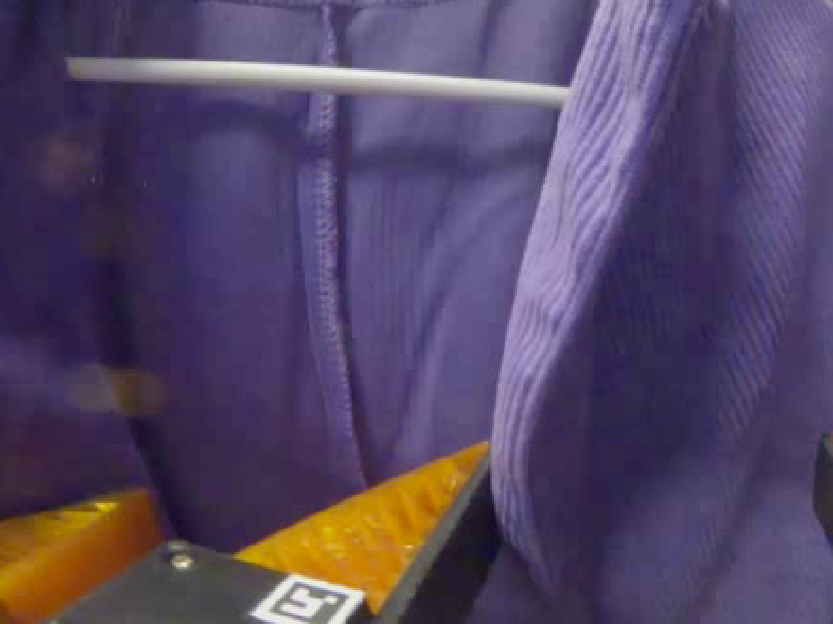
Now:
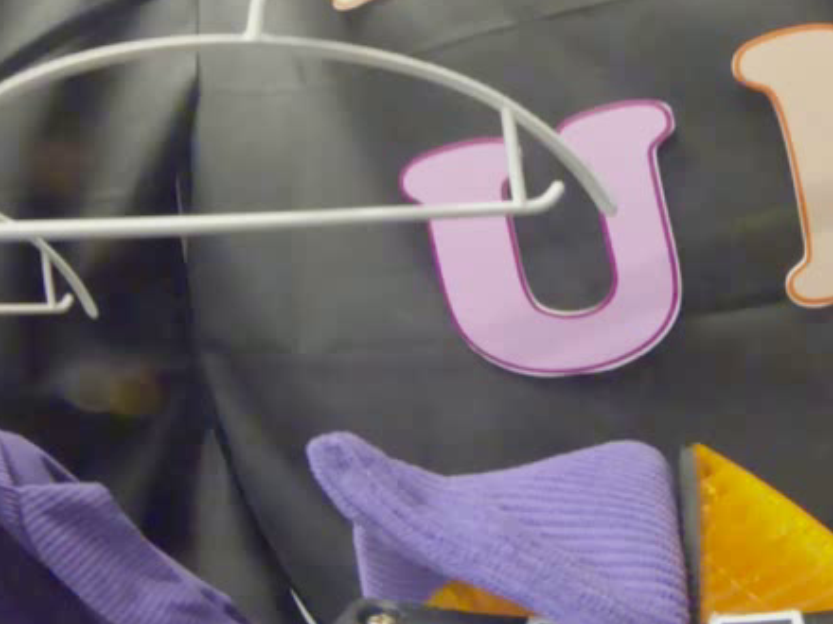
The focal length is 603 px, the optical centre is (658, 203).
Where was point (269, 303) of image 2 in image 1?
hidden
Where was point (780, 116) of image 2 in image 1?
out of view
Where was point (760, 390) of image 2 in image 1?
out of view
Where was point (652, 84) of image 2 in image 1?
out of view
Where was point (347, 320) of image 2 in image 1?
hidden
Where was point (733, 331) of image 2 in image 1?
out of view
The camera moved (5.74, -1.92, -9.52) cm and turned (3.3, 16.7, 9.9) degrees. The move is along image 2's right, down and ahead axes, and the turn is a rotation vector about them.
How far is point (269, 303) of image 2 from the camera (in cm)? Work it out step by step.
In image 1: hidden, so can't triangulate
Depth by eye ≈ 58.7 cm
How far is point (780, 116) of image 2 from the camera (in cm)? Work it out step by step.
In image 1: out of view, so can't triangulate
Depth by eye ≈ 56.5 cm
